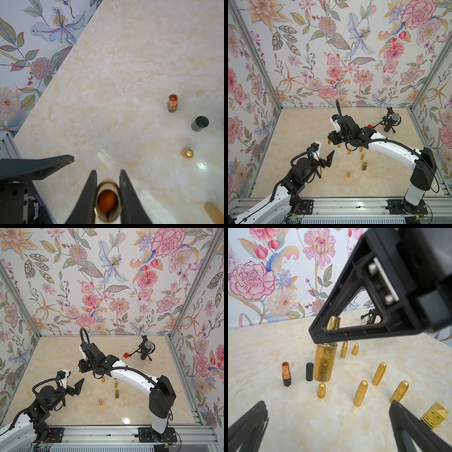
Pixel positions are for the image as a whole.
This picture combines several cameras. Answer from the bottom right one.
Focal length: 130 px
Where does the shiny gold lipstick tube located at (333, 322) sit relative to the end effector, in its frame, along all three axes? 0.4 cm right, 4.9 cm up and 3.9 cm forward.
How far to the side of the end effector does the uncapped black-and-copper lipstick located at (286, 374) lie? It's 10.0 cm left.
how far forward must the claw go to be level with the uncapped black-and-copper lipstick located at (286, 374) About 16.6 cm along the axis.
